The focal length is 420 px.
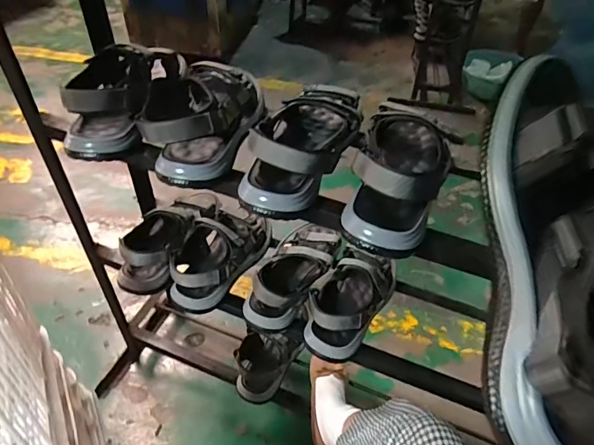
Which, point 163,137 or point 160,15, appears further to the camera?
point 160,15

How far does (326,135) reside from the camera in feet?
2.004

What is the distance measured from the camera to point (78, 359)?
1109 mm

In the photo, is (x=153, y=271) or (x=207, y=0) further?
(x=207, y=0)

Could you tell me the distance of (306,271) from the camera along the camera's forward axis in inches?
31.43

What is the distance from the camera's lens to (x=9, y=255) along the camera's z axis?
1305mm

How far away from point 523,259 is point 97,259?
0.795 m

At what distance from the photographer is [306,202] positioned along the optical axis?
0.511m

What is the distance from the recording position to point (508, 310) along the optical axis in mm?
281

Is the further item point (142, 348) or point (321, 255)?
point (142, 348)

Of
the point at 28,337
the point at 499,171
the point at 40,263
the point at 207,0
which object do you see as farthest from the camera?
the point at 207,0

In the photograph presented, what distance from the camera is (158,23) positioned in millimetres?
2149

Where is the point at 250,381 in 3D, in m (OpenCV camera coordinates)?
(-0.102, 0.349, 0.930)

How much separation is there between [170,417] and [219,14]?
1.909 meters

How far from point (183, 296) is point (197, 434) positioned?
0.451 meters

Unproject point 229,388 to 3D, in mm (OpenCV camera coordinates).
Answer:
(-168, 414, 1053)

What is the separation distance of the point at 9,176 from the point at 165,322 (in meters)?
0.940

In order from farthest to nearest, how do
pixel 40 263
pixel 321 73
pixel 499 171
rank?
pixel 321 73, pixel 40 263, pixel 499 171

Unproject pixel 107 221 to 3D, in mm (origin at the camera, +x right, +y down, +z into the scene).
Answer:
(-650, -3, 1457)

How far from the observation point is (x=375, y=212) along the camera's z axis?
0.475 meters

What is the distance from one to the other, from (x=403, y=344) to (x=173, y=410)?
615 millimetres

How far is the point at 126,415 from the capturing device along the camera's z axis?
3.327 ft

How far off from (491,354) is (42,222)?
1550 millimetres
